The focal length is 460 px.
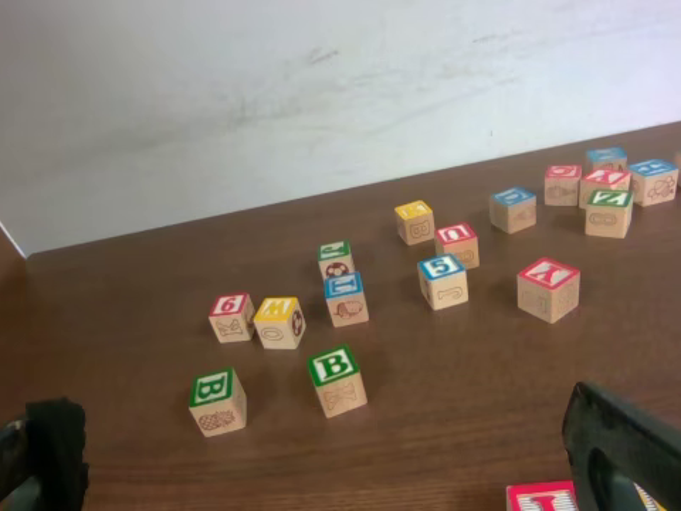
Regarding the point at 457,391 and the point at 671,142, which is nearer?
the point at 457,391

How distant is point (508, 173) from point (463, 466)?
0.393m

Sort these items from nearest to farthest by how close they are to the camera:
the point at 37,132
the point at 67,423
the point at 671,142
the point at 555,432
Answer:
the point at 67,423 < the point at 555,432 < the point at 671,142 < the point at 37,132

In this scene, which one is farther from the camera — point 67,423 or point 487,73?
point 487,73

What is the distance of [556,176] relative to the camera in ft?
1.524

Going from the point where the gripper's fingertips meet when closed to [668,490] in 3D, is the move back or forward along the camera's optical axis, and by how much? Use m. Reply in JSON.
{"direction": "back", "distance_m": 0.027}

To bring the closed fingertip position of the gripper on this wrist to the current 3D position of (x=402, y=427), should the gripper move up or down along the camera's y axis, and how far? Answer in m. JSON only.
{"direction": "down", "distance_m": 0.073}

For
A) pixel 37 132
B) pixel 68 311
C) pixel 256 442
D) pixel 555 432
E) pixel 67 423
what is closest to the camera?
pixel 67 423

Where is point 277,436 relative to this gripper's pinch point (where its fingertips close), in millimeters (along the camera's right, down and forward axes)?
(-35, 85, 206)

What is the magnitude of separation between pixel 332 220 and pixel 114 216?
335mm

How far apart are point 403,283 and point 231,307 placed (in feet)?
0.503

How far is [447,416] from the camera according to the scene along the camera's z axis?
0.290 metres

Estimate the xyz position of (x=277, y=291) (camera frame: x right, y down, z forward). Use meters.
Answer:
(-0.063, 0.035, 0.449)

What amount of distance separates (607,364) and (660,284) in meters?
0.096

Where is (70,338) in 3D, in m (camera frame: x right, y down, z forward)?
(-0.280, 0.086, 0.456)

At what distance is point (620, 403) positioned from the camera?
0.275 ft

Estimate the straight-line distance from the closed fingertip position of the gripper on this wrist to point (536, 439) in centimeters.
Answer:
22.0

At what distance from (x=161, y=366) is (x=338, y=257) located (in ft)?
0.600

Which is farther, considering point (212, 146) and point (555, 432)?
point (212, 146)

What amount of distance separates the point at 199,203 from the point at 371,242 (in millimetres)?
280

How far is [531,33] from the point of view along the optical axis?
1.735 ft

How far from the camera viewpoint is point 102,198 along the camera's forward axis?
637 millimetres

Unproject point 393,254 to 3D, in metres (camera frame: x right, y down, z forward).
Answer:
(0.052, -0.001, 0.463)

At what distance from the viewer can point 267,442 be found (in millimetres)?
299

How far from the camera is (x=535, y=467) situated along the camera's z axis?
25.2cm

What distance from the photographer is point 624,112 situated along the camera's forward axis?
0.575 metres

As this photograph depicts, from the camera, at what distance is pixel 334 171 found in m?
0.616
